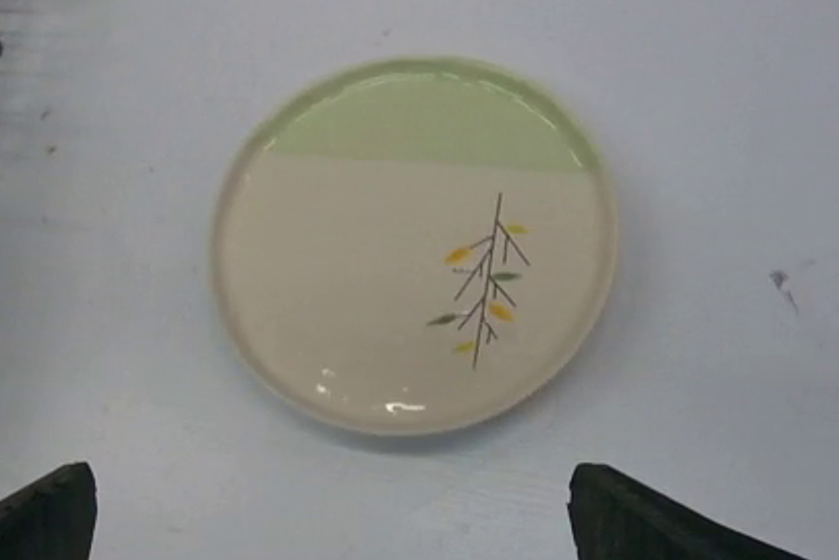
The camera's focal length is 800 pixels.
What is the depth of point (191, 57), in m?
0.496
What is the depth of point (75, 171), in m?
0.489
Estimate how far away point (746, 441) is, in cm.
38.5
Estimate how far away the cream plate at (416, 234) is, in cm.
41.4
